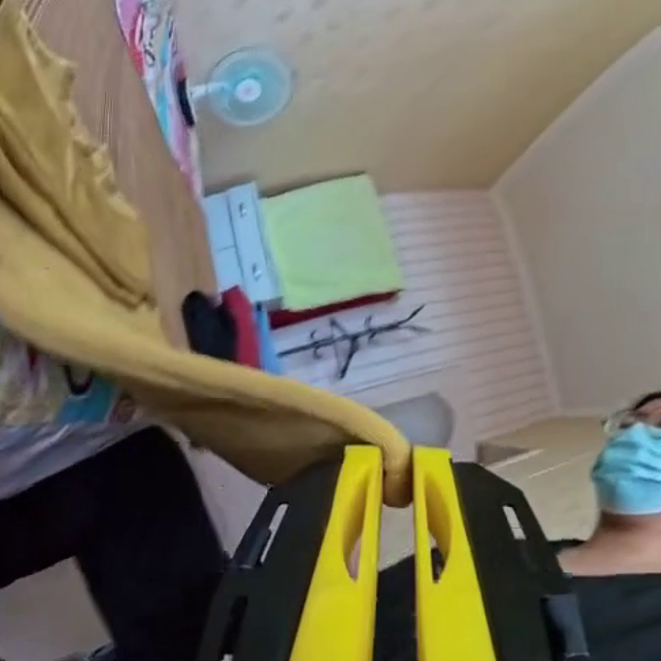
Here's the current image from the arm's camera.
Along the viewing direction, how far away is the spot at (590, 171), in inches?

90.7 inches

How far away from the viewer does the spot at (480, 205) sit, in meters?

3.315 meters

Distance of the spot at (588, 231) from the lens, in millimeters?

2470 millimeters

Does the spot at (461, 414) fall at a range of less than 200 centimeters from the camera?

nope

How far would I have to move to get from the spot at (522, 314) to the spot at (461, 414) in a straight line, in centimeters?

110.8 centimeters

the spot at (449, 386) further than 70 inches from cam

yep

